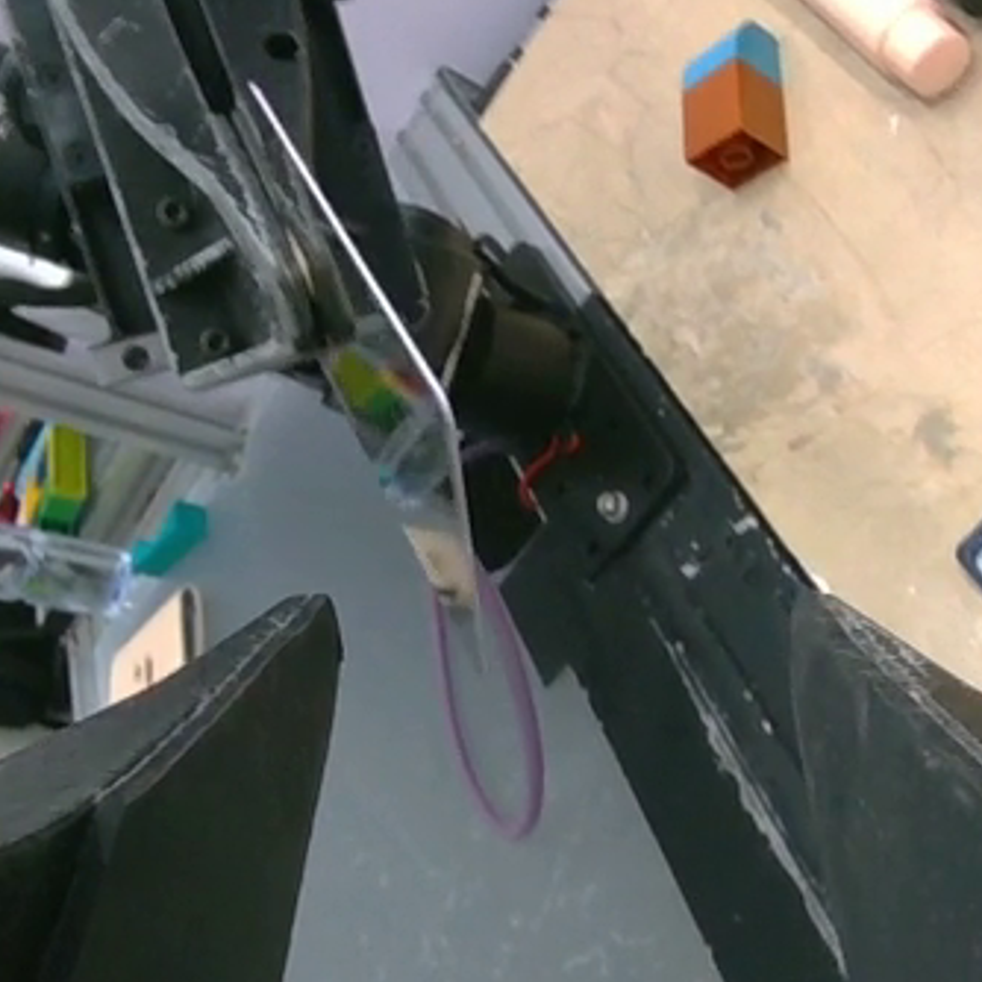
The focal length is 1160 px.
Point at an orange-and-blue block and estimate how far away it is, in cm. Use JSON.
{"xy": [736, 80], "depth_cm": 48.2}
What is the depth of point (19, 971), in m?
0.067
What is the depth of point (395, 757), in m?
0.587
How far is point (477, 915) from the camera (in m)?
0.508
